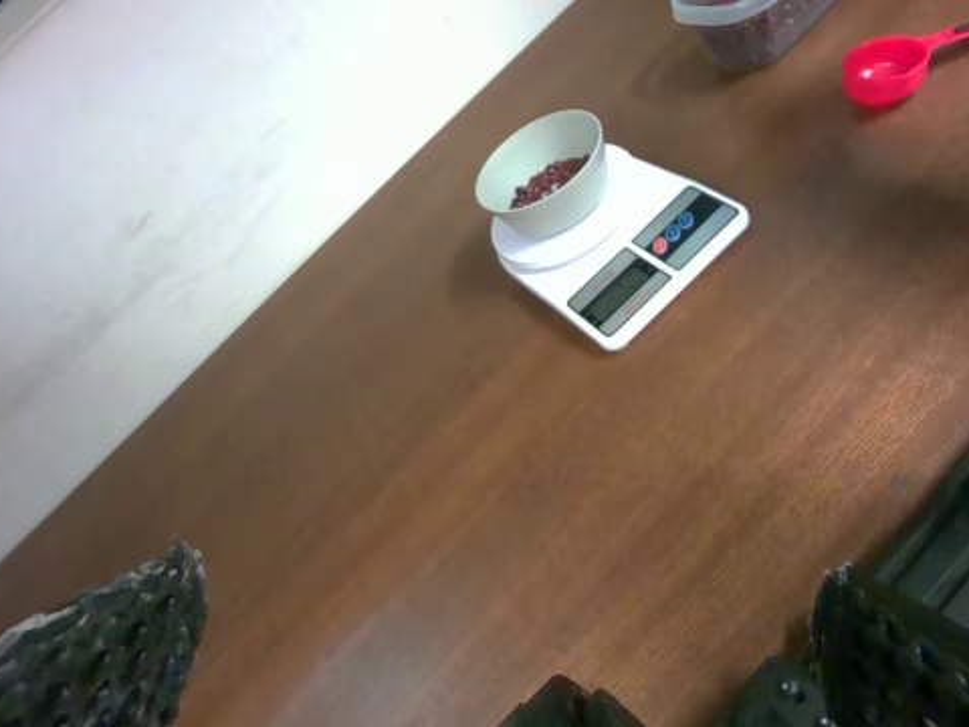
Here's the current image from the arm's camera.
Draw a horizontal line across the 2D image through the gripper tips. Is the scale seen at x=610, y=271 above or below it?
The scale seen at x=610, y=271 appears above the gripper tips in the 2D image.
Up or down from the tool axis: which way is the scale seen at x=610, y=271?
The gripper should go down.
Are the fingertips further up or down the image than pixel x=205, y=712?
In the image, the fingertips appear further up.
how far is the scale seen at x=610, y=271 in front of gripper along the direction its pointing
Looks like 17.1 in.
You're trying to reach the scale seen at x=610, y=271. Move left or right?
Going by the photo, right.
